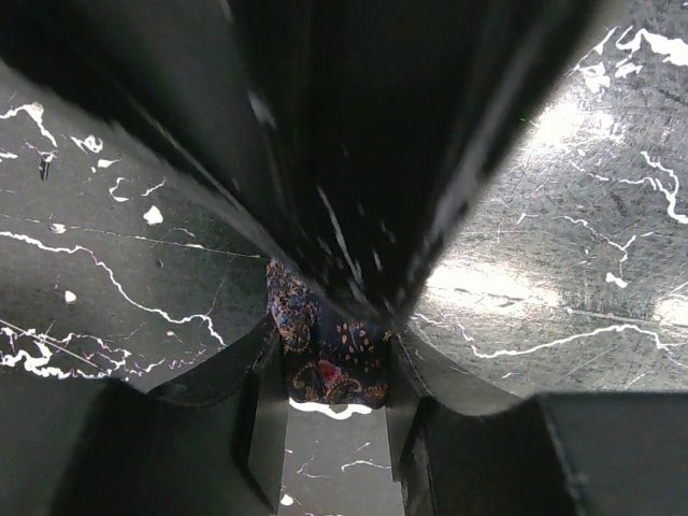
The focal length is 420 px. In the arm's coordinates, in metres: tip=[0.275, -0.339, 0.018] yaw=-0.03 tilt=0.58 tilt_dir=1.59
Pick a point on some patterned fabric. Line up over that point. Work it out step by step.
Patterned fabric: at (335, 357)
Spot straight below the gripper: (340, 316)
Gap right in the image ≈ 0.000 m
Gap up in the image ≈ 0.004 m
Image right, in the arm's axes = (cos(yaw), sin(yaw)) = (cos(-0.03), sin(-0.03)) = (1.000, -0.030)
Image up, in the arm's axes = (-sin(yaw), cos(yaw)) = (0.030, 1.000)
Move = gap right * image right + gap up * image up = 0.000 * (1.000, -0.030) + 0.004 * (0.030, 1.000) = (0.000, 0.004) m
New position = tip + move = (0.275, -0.339) + (0.000, 0.004) = (0.275, -0.335) m
Length of the move = sqrt(0.000^2 + 0.004^2) = 0.004 m
Lined up before the move (within 0.02 m)? 0.004 < 0.02, so yes
